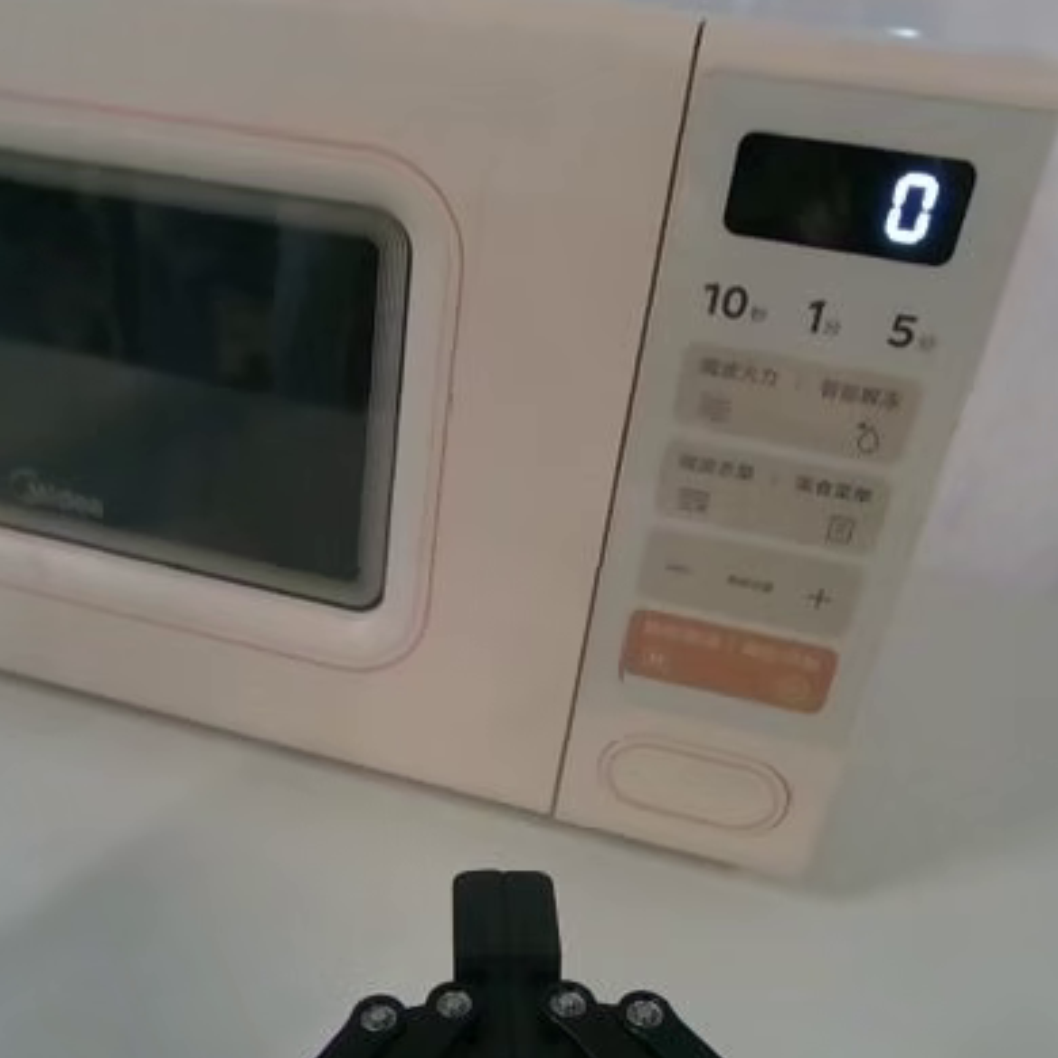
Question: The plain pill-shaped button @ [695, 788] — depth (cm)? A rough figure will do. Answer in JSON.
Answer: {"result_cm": 33}

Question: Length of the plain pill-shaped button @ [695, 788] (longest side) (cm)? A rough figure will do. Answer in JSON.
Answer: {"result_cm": 6}

